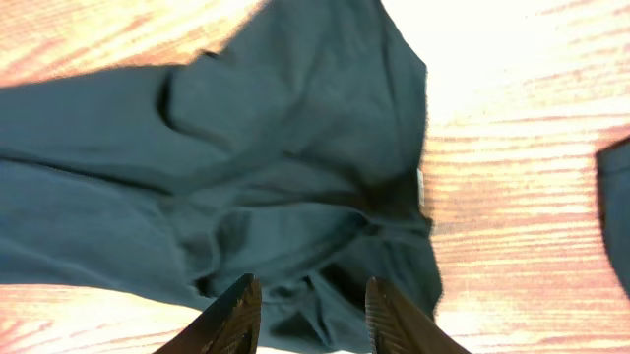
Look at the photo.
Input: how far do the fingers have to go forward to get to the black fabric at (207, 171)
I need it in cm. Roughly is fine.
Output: 18
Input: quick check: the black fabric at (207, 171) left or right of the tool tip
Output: left
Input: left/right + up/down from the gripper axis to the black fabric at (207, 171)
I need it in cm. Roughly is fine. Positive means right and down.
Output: [-9, 4]
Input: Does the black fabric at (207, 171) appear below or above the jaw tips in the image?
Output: above
